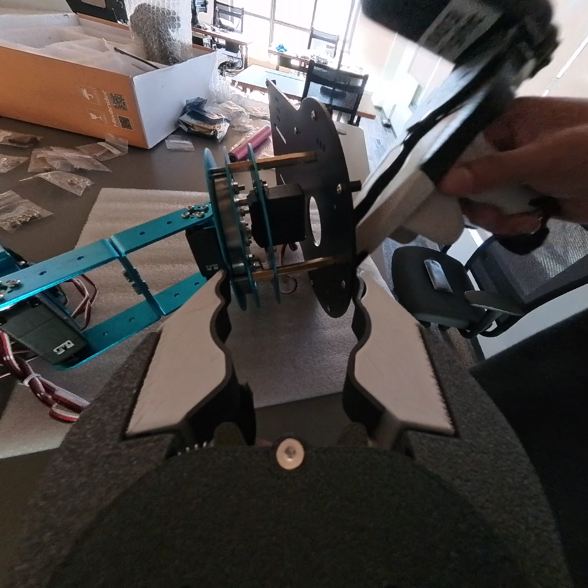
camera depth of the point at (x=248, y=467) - 5 cm
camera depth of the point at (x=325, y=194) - 15 cm
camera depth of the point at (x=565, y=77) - 153 cm
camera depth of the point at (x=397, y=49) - 459 cm
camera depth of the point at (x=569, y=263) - 100 cm
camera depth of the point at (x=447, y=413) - 6 cm
